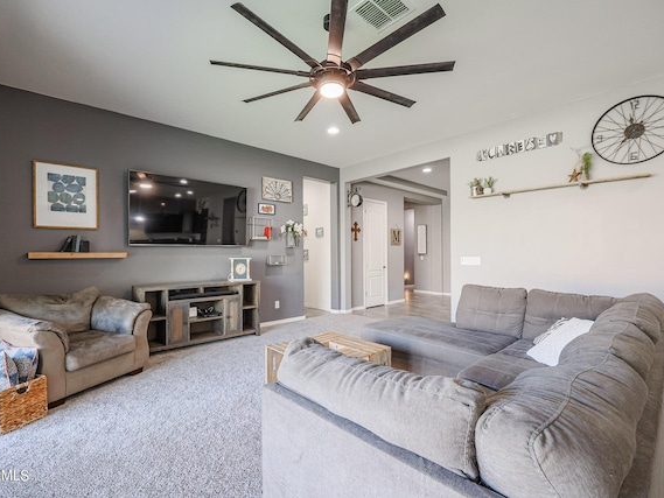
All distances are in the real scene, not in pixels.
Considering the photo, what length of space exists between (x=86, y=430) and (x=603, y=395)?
2670mm

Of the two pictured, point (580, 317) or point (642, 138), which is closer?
point (580, 317)

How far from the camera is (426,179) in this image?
711cm

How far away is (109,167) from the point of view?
368 centimetres

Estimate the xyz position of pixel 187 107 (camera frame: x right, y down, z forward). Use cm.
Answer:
(-165, -160, 360)

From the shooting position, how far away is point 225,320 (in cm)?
415

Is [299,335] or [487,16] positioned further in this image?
[299,335]

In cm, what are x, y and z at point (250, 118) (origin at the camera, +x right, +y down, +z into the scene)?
(-100, -158, 388)

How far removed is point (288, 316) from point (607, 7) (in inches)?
194

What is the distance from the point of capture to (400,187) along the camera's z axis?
24.2ft

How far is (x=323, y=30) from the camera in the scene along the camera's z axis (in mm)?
2396

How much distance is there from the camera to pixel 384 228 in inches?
287

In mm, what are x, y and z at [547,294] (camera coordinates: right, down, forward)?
(1828, 387, 2835)

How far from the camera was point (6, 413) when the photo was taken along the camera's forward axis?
196cm

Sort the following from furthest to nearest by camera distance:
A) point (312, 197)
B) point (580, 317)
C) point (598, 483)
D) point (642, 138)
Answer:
point (312, 197) > point (642, 138) > point (580, 317) > point (598, 483)

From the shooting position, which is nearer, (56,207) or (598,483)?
(598,483)

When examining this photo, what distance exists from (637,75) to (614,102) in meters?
0.29

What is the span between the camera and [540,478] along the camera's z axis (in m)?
0.59

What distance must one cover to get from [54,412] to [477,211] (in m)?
4.81

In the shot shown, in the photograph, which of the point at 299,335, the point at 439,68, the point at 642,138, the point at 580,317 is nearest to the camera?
the point at 439,68

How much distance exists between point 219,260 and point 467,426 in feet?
14.2

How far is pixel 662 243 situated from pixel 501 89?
2.13 m

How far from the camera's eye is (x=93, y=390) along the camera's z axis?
2598mm
